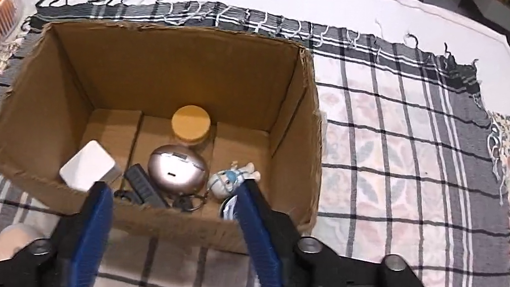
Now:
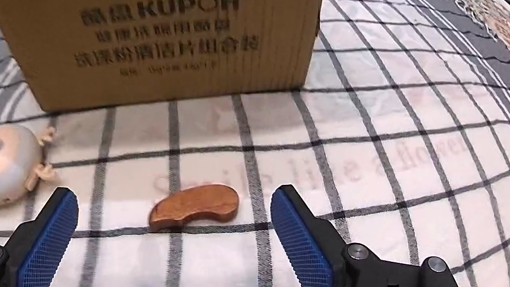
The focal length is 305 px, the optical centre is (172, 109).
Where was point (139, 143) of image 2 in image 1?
[120, 268]
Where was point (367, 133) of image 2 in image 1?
out of view
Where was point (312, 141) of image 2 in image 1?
out of view
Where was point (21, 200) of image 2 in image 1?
hidden
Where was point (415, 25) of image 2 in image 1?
[422, 181]
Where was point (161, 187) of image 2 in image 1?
out of view
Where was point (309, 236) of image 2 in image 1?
on the gripper
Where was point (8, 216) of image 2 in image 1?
out of view
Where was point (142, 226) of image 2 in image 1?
out of view
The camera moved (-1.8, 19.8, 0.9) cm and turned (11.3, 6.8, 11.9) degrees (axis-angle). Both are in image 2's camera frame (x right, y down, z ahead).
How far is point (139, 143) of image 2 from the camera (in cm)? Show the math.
Same point in image 1: (120, 268)
Lens distortion: too large to triangulate
Estimated depth ≈ 22.5 cm
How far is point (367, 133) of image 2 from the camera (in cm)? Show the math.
Same point in image 1: out of view, so can't triangulate
Estimated depth ≈ 20.3 cm
